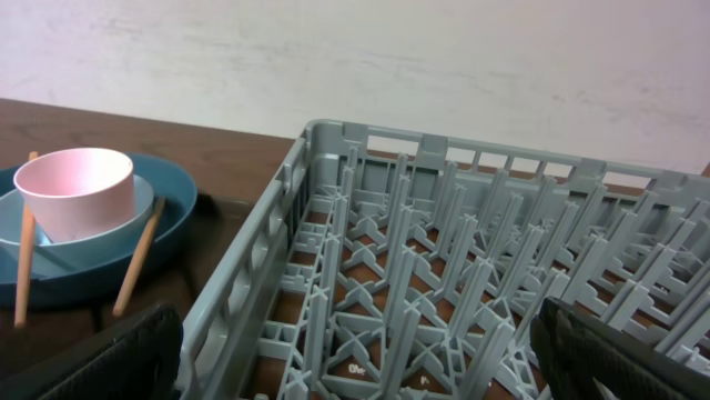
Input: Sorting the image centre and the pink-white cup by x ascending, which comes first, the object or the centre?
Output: The object.
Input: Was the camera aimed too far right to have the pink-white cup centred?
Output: Yes.
